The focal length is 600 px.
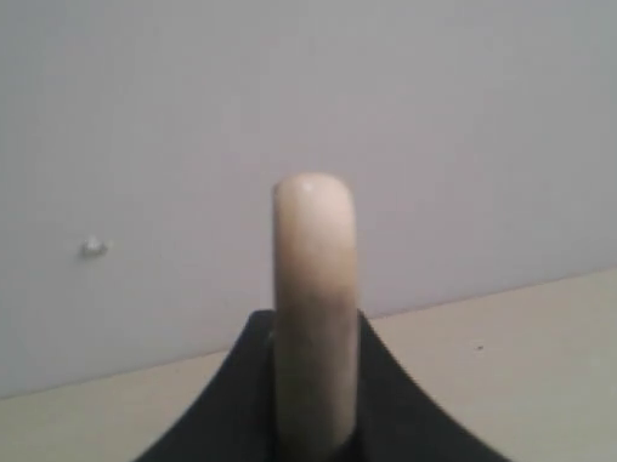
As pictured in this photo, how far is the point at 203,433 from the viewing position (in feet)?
0.254

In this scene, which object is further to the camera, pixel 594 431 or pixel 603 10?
pixel 603 10

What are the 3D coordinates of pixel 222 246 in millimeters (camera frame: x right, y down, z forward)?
(-69, 13, 480)

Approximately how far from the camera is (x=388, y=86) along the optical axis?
0.419 meters

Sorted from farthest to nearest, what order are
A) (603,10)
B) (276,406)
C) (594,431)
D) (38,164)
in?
(38,164) → (603,10) → (594,431) → (276,406)

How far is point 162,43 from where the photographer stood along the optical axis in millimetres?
407

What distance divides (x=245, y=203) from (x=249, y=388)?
0.379m

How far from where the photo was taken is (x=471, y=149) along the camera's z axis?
17.31 inches

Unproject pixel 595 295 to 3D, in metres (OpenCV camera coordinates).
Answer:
(0.214, 0.047, 0.459)

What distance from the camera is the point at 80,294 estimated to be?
50.3 centimetres

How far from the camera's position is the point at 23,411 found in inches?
20.95

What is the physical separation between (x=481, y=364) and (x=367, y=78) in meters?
0.215

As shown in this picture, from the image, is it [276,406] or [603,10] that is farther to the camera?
[603,10]

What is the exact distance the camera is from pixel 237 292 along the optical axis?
50.0 centimetres

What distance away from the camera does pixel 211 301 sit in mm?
505

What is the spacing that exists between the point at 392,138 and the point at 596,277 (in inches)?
7.70

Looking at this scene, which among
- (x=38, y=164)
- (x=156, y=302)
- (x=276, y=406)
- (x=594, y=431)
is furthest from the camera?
(x=156, y=302)

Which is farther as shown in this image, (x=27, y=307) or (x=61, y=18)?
(x=27, y=307)

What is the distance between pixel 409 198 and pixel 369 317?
0.369 feet

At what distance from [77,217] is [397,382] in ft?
1.409

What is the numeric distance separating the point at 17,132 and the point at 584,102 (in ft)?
1.347

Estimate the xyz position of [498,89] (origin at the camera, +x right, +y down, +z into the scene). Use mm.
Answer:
(133, -100, 419)

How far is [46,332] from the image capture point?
52.2 cm
